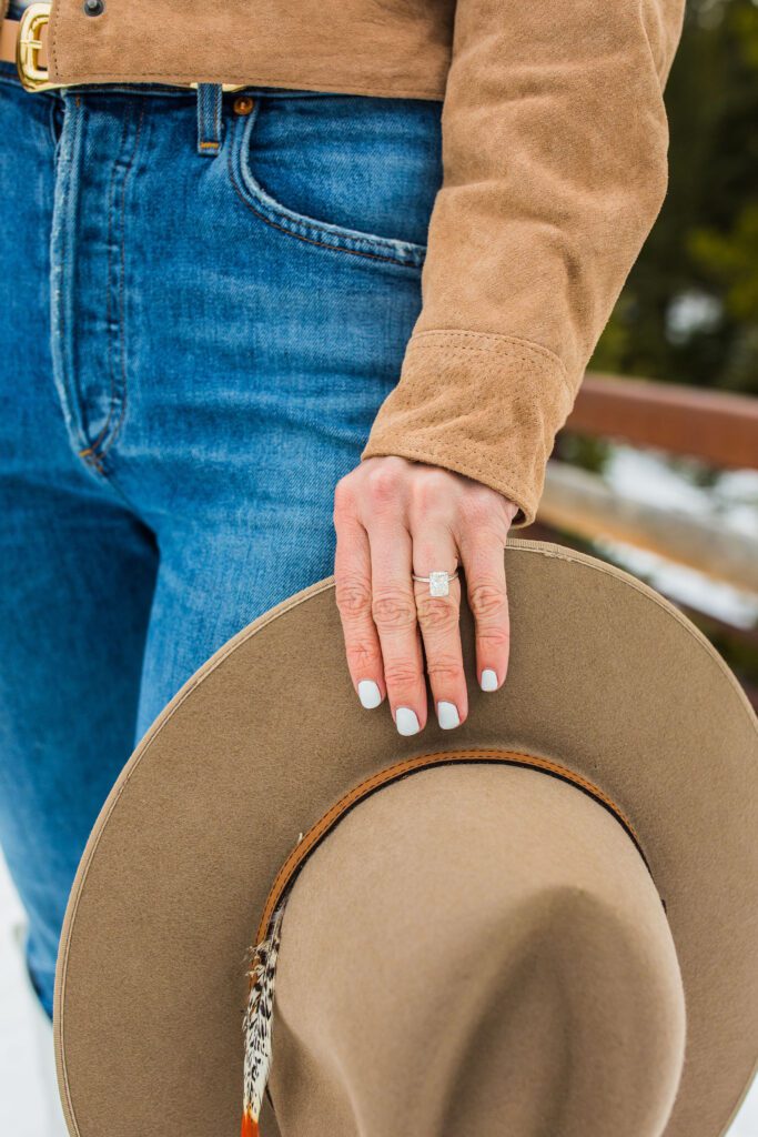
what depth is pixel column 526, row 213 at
0.869 m

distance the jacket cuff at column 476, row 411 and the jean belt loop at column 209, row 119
0.258 m

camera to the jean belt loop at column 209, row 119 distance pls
0.894 m

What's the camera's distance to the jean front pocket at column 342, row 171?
0.899 m

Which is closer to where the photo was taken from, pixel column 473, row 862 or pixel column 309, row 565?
Pixel column 473, row 862

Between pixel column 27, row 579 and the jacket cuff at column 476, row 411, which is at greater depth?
Pixel column 27, row 579

